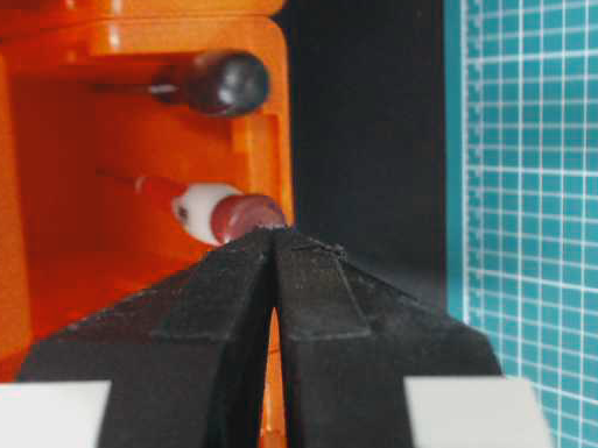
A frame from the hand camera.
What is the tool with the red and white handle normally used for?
Turning screws
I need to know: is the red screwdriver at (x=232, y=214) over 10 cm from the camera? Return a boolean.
true
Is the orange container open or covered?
The orange container is open, so its contents can be seen.
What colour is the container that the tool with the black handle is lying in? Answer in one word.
Orange
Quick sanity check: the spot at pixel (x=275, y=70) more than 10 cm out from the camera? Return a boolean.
true
